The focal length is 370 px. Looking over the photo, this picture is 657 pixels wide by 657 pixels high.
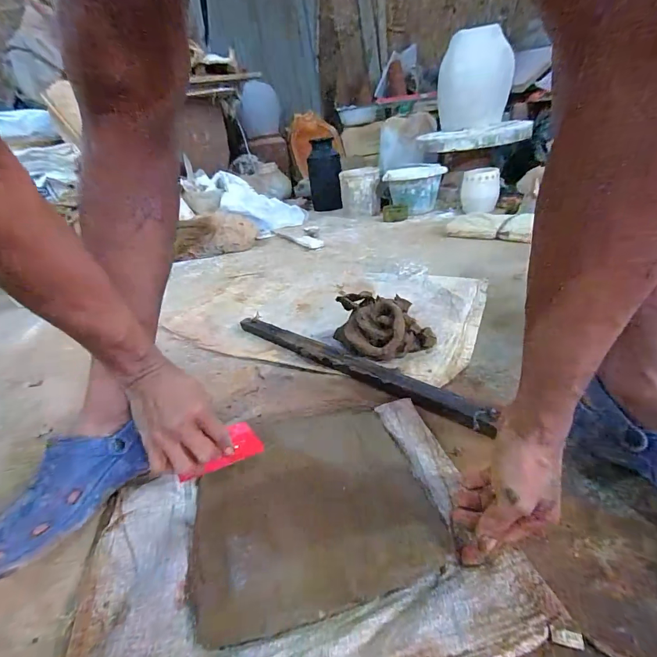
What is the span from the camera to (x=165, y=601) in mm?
329

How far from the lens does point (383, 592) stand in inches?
12.54

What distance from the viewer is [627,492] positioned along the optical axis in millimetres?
376

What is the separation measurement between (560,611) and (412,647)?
0.129 meters

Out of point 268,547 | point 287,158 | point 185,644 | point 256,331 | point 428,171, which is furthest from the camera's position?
point 287,158

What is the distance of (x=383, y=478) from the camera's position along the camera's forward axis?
42.1 centimetres

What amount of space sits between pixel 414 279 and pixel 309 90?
2.162 meters

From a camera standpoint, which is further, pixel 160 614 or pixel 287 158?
pixel 287 158

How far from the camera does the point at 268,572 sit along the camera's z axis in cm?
34.8

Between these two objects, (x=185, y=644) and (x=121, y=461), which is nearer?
(x=185, y=644)

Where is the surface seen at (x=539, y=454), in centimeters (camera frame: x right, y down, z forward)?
(17.3, 10.5, 30.1)

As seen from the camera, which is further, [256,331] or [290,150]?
[290,150]

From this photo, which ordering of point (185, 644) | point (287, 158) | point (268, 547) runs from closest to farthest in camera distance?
point (185, 644) < point (268, 547) < point (287, 158)

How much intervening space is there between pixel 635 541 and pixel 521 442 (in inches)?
6.84

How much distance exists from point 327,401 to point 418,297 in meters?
0.415

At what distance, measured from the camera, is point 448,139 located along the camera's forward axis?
1560 mm

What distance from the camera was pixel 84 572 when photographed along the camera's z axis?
0.365 m

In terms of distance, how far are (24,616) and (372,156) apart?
2444mm

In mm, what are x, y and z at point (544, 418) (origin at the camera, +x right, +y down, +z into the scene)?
(171, 72, 292)

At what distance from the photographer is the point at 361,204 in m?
1.583

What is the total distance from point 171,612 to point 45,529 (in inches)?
6.61

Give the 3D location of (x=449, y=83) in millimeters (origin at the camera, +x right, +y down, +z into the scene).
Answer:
(480, -972, 1541)

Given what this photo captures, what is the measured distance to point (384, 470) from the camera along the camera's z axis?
1.410 ft
